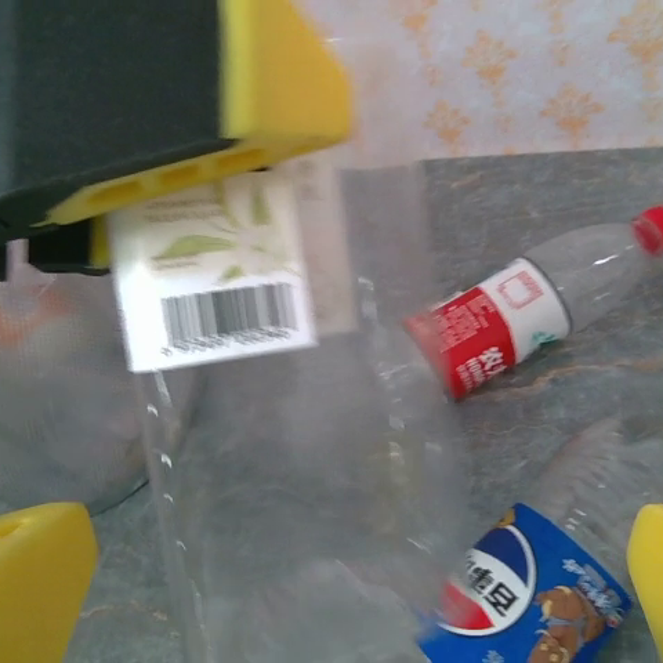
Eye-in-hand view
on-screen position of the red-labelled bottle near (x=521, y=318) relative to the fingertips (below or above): above
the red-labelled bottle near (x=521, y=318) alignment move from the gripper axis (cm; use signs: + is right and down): 9.9, 6.8
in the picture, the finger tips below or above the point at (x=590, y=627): above
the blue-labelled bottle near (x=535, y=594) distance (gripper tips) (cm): 15.9
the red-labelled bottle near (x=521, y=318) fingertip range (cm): 26.2
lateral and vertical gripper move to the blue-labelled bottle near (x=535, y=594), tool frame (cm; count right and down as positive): 7.0, 11.9
